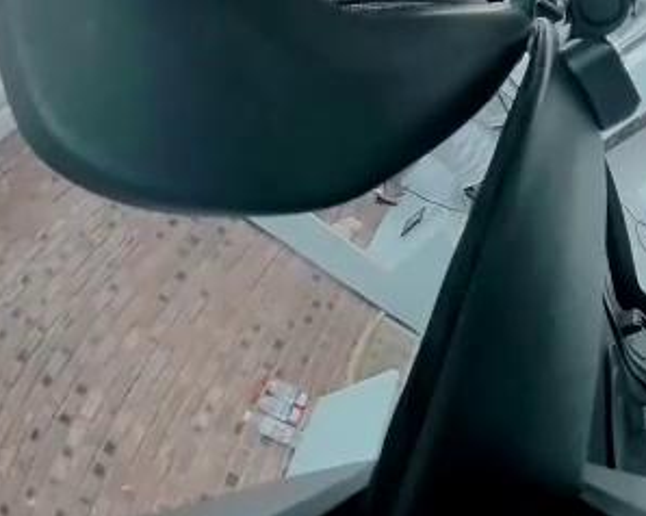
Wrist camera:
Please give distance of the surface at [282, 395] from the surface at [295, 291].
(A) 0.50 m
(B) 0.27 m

(A)

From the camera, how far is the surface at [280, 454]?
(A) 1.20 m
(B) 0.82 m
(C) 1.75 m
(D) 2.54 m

(A)

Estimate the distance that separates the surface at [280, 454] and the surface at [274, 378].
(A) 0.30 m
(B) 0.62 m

(A)

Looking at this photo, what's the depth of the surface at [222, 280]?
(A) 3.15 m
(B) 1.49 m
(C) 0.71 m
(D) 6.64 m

(B)

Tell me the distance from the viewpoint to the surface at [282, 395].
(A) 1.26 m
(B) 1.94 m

(A)

